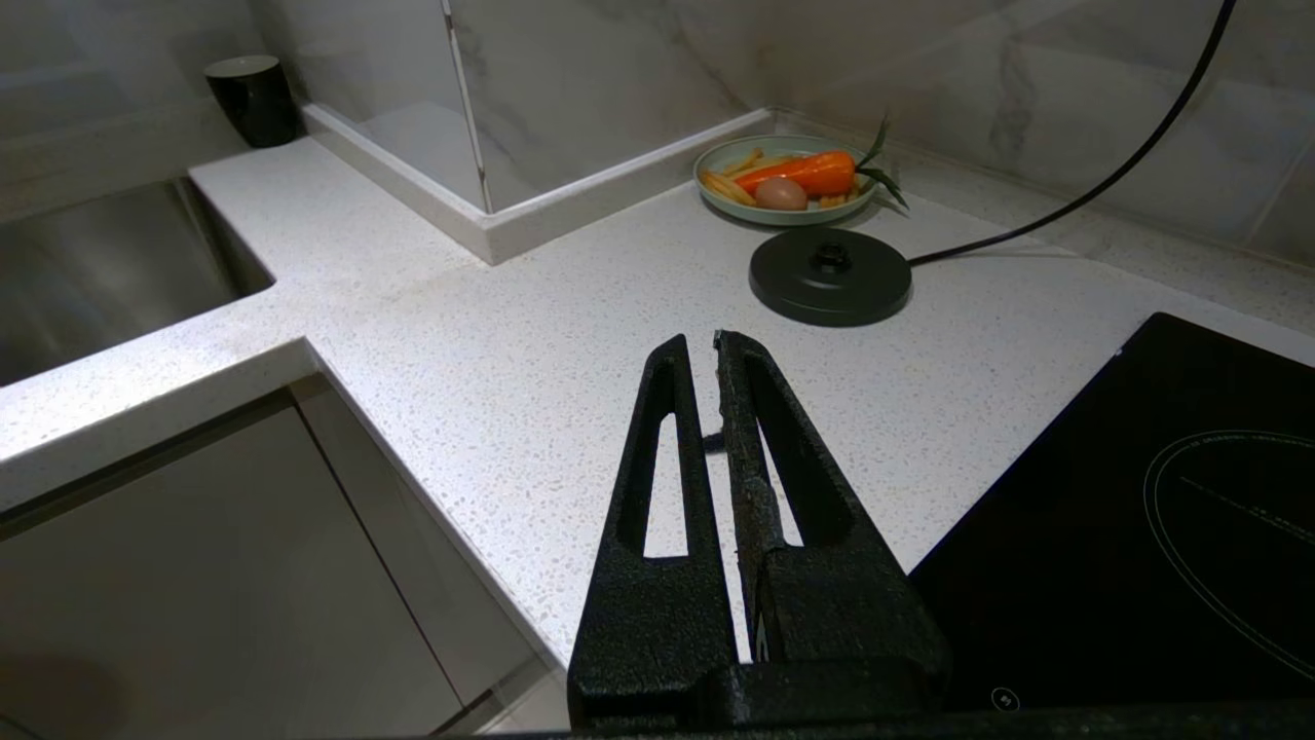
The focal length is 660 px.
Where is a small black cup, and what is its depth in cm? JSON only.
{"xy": [249, 83], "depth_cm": 79.0}
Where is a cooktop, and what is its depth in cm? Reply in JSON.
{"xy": [1116, 582], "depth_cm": 34.3}
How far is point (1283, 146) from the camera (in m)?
0.472
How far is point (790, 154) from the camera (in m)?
0.744
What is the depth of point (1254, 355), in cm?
47.1
